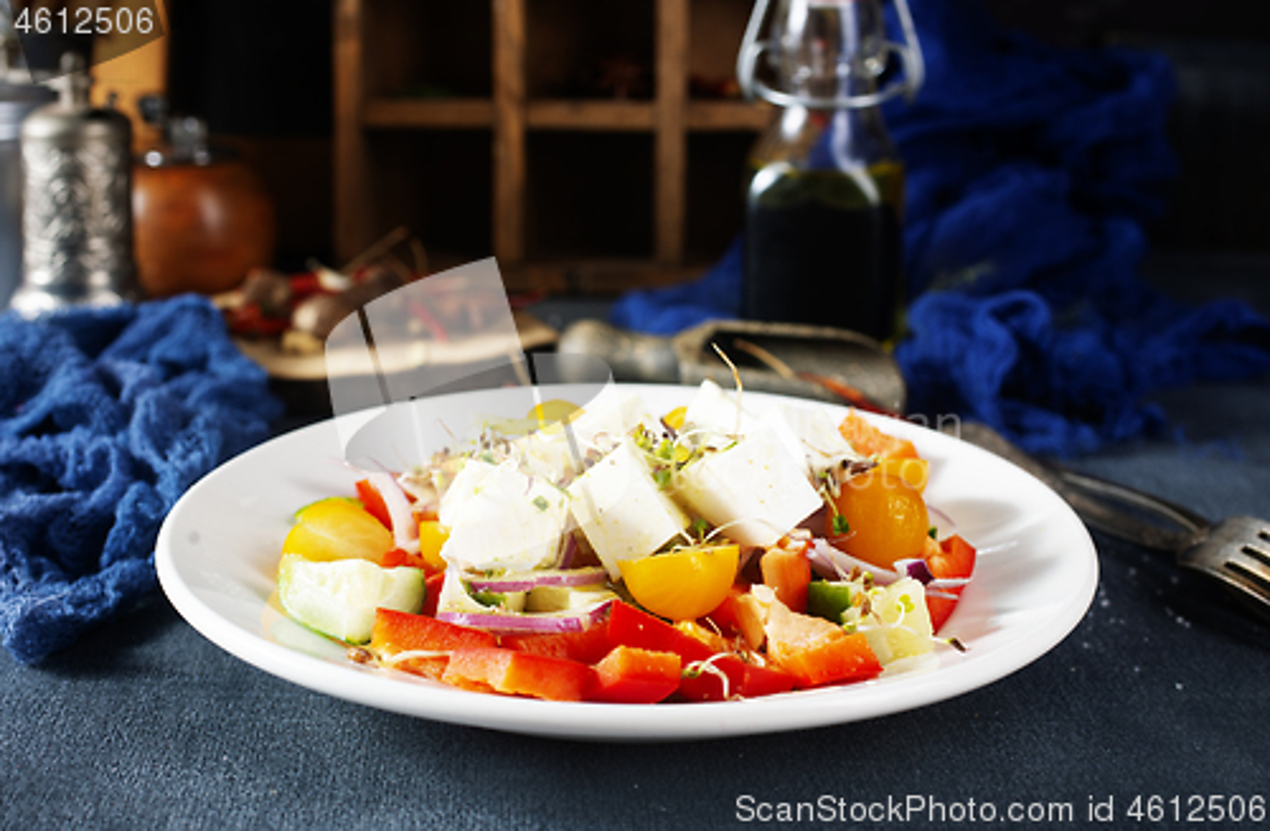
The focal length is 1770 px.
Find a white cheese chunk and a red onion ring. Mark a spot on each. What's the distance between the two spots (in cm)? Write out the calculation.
White cheese chunk: at (750, 489), depth ≈ 49.8 cm
Red onion ring: at (539, 580), depth ≈ 49.0 cm
Gap in the image plane ≈ 6.4 cm
Depth gap = 49.8 - 49.0 = 0.8 cm
Distance = √(gap in the image plane² + depth gap²) = √(6.4² + 0.8²) = 6.4 cm
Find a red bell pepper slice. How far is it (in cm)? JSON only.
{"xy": [519, 674], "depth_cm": 44.1}
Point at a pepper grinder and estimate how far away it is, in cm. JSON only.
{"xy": [77, 202], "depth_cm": 83.8}
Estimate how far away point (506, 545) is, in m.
0.486
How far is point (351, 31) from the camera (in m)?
1.132
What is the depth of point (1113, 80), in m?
0.985
